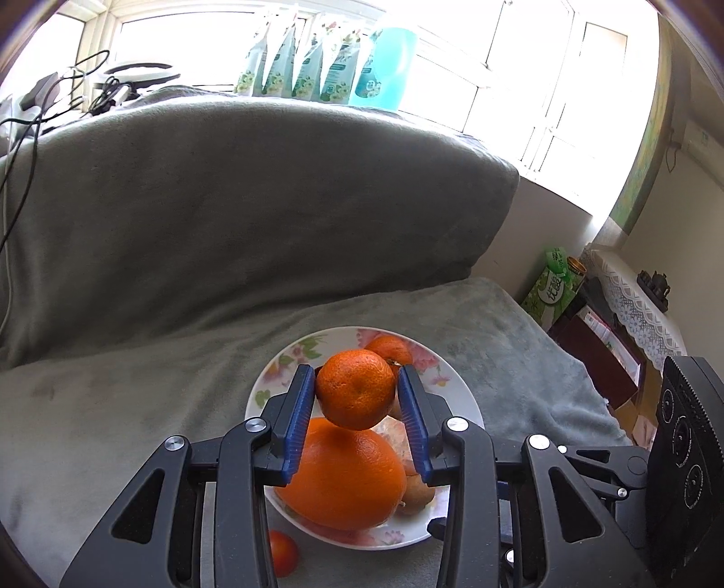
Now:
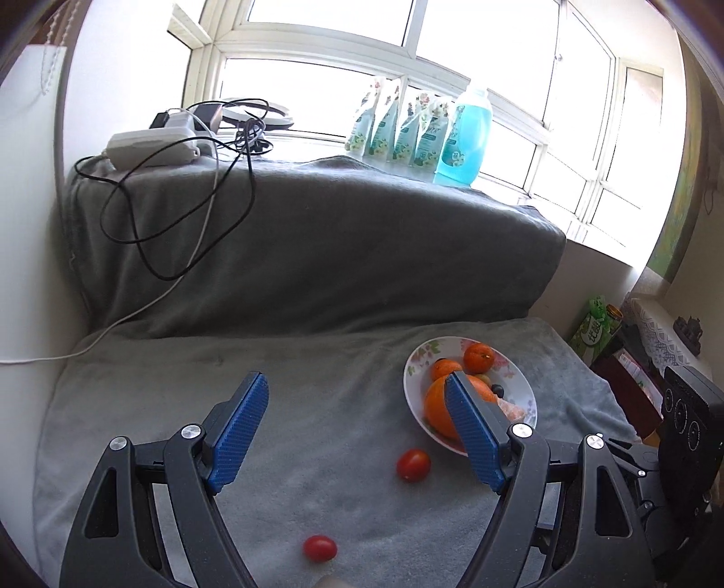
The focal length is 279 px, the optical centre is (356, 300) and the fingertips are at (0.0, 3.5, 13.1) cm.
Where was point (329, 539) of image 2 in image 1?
out of view
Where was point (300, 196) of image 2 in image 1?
[84, 153]
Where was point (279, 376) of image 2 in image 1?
[103, 411]
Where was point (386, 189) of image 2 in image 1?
[203, 110]
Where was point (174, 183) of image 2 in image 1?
out of view
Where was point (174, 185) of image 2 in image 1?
out of view
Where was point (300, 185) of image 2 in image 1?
[83, 138]
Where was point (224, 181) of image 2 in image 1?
[13, 163]
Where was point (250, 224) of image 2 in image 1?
[41, 209]
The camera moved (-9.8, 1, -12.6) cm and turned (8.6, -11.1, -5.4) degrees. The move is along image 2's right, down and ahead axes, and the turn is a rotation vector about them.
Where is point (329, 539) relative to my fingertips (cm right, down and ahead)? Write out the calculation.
In image 1: out of view, so can't triangulate
Depth: about 15.0 cm
Right of the camera: about -2.1 cm
Down from the camera: about 17.8 cm
Offset = (right, down, depth) - fingertips = (-2.1, 17.8, 15.0) - (0.0, 3.5, 13.1) = (-2.1, 14.3, 1.9) cm
Between the fingers? no
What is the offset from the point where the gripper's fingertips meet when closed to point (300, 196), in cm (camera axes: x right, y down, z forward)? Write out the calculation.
In image 1: (84, 153)
Lens distortion: too large to triangulate
Depth: about 27.6 cm
Right of the camera: about -6.0 cm
Down from the camera: about -11.0 cm
Offset = (right, down, depth) - fingertips = (-6.0, -11.0, 27.6) - (0.0, 3.5, 13.1) = (-6.0, -14.5, 14.5) cm
Between the fingers? no
